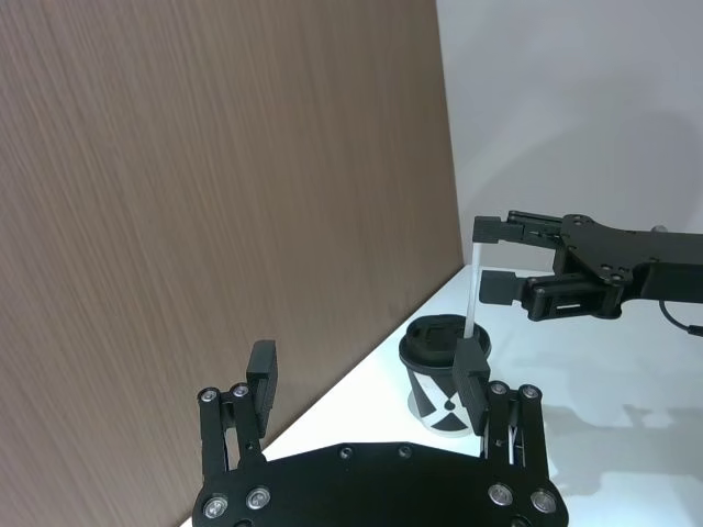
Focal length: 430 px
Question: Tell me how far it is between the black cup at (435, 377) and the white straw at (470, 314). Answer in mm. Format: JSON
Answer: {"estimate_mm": 67}

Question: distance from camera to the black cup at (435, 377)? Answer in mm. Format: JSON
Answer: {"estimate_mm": 402}

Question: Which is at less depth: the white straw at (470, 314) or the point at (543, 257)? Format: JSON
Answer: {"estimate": "white straw at (470, 314)"}

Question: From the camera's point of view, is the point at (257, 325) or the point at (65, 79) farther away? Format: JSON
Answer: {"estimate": "point at (257, 325)"}

